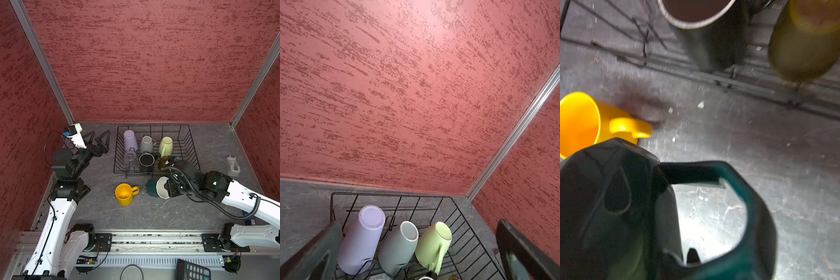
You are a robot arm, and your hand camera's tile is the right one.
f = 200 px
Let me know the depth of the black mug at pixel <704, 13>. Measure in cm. Approximately 17.8 centimetres.
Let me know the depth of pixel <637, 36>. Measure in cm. Approximately 33.5 centimetres.
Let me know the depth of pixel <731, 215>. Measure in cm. Approximately 27.1 centimetres.
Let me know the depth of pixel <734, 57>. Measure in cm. Approximately 25.6 centimetres.
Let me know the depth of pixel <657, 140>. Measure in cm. Approximately 30.8 centimetres.
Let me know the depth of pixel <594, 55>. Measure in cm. Approximately 35.4 centimetres.
